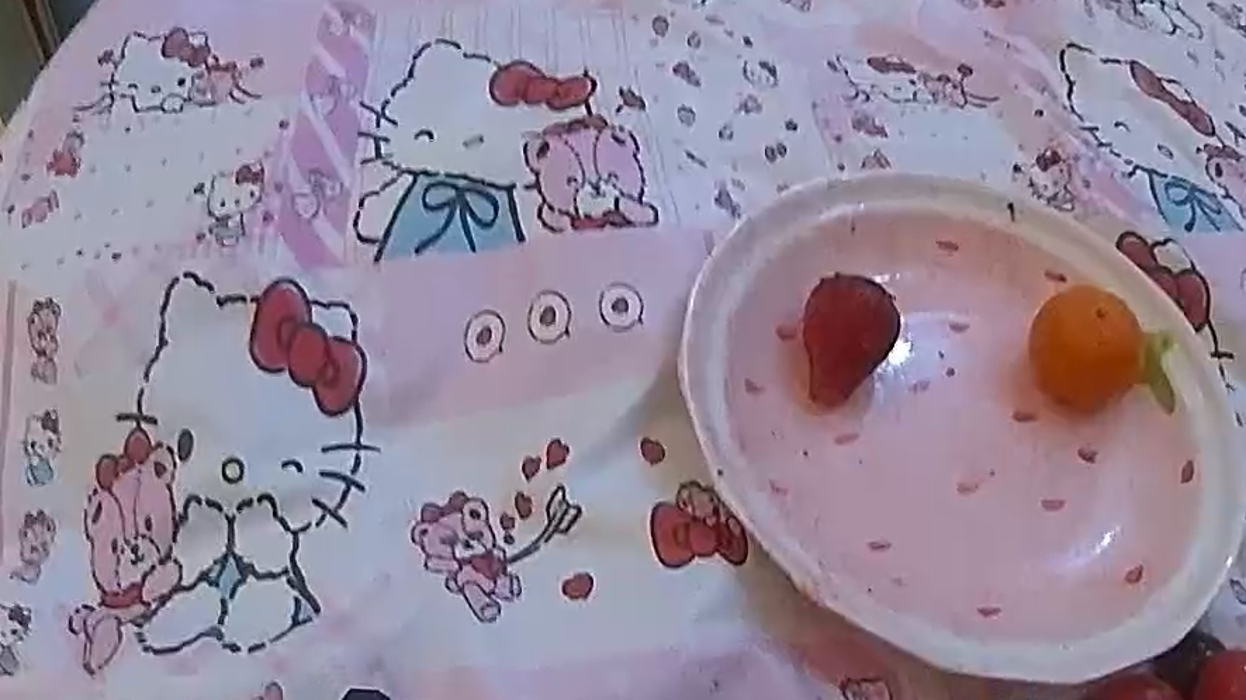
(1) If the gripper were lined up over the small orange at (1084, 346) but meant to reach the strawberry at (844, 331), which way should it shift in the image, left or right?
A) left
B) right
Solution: A
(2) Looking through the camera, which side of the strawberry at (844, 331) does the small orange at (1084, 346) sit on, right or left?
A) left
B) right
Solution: B
